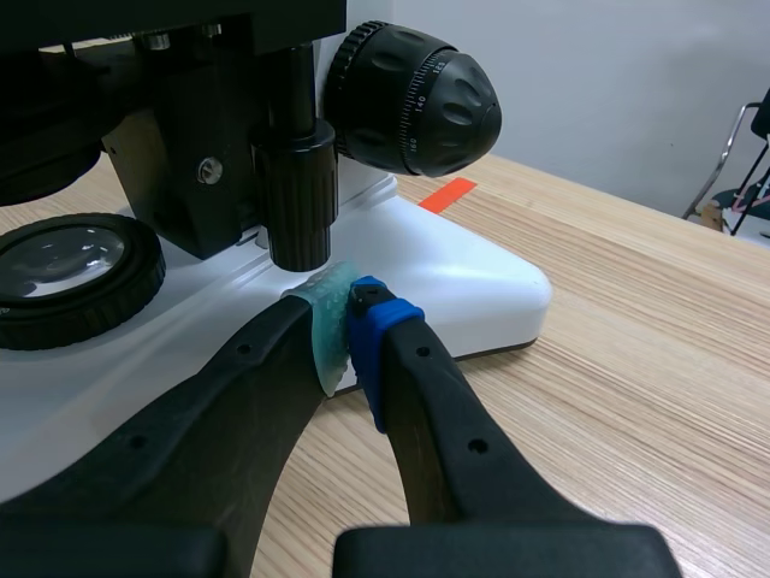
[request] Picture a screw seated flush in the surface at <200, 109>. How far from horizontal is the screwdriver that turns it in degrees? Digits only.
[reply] 15
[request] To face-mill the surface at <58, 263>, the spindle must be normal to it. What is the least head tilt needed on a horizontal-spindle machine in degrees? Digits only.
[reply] 88
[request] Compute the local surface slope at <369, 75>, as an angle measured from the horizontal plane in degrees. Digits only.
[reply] 60
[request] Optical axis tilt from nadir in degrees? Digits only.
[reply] 50
